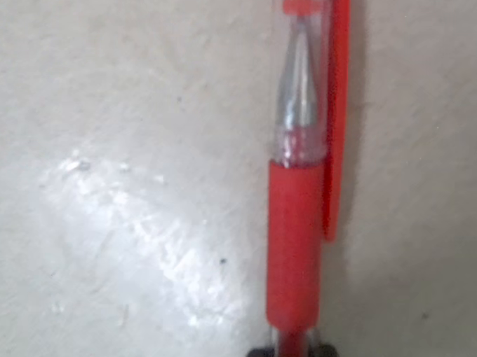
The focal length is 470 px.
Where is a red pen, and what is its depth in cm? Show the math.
Position in the image: (293, 236)
Edges: (268, 236), (331, 239)
Apparent span = √((331 - 268)² + (239 - 236)²) = 63 px
Physical span ≈ 1.3 cm
Depth = focal length × physical span / apparent span = 470 × 1.3 / 63 = 9.7 cm
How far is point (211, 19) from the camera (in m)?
0.094
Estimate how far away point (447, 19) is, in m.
0.086
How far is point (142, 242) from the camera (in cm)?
10.3
